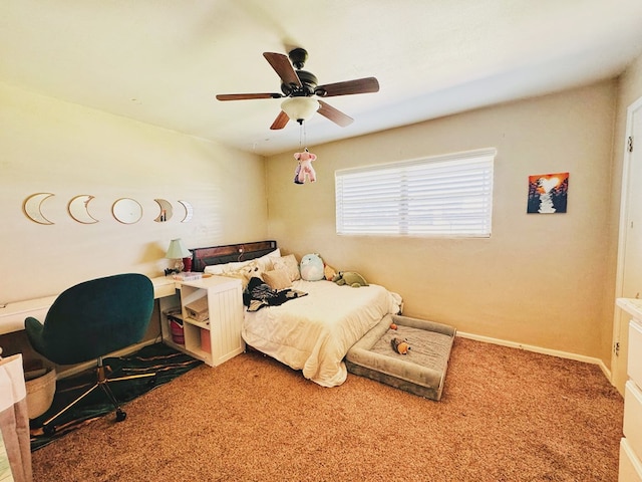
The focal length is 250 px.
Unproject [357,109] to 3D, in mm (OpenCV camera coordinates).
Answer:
(370, -1323, 2574)

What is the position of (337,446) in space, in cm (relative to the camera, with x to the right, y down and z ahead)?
(10, 124, 154)

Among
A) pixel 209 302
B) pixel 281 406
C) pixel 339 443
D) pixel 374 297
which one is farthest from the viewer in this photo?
pixel 374 297

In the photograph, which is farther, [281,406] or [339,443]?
[281,406]

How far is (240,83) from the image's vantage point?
2041 mm

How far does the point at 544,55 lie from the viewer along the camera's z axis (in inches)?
69.7

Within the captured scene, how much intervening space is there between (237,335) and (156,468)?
48.9 inches

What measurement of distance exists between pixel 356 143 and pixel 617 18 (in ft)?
7.48

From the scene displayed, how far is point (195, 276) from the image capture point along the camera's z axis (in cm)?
275

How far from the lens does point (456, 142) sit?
273 cm

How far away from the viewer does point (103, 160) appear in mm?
2504

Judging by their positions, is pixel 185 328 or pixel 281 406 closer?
pixel 281 406

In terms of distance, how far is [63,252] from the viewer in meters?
2.30

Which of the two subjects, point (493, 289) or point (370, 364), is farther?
point (493, 289)

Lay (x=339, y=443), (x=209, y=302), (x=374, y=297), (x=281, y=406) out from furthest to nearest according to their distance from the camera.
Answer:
(x=374, y=297)
(x=209, y=302)
(x=281, y=406)
(x=339, y=443)

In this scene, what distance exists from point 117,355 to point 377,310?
2.77 m

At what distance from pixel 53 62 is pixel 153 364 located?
8.36 feet

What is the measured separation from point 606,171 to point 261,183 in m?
3.95

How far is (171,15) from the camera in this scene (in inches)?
53.9

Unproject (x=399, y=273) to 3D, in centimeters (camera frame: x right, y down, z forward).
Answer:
(99, 41, 319)

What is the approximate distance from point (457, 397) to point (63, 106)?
4.11 m

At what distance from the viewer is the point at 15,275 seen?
2078 mm

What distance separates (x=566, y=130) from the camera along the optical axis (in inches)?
89.3
